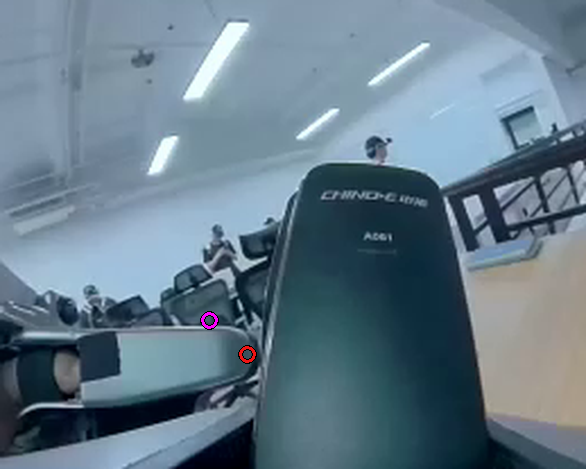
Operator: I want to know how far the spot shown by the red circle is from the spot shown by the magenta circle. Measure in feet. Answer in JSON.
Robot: {"answer_ft": 9.2}
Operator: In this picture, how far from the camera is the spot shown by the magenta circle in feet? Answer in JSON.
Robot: {"answer_ft": 9.2}
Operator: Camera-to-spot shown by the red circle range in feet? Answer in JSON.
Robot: {"answer_ft": 0.5}
